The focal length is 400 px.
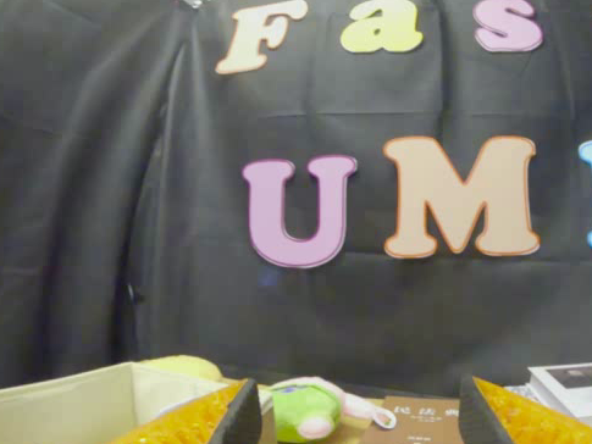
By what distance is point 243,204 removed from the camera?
1070 millimetres

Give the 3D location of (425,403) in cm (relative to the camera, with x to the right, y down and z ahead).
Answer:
(21.5, 36.6, 60.7)

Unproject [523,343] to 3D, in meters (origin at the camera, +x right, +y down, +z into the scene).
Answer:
(0.523, 0.330, 0.789)

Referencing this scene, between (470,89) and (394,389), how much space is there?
2.936 feet

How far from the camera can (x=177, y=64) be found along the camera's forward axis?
1.189m

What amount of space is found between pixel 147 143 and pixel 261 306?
2.062ft

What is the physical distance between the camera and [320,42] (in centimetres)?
105.7

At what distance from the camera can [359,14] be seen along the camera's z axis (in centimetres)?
102.6

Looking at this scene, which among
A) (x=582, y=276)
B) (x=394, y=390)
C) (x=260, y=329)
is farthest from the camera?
(x=260, y=329)

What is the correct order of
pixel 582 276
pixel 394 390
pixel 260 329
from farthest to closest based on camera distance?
pixel 260 329
pixel 394 390
pixel 582 276

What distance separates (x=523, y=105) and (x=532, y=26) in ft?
1.025

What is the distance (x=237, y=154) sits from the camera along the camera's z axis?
109.4cm

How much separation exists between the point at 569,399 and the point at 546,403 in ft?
0.271

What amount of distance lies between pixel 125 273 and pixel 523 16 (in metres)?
1.410

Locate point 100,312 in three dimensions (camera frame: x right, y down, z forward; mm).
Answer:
(-530, 267, 955)

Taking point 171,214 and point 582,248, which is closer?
point 582,248

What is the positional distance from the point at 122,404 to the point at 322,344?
635mm

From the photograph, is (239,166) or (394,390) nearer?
(394,390)

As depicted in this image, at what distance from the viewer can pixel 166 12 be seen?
3.758 feet

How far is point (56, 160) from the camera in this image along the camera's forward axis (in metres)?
0.857

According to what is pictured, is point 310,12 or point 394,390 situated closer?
point 394,390

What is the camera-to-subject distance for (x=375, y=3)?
1.012 metres

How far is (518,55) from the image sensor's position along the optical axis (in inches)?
33.96
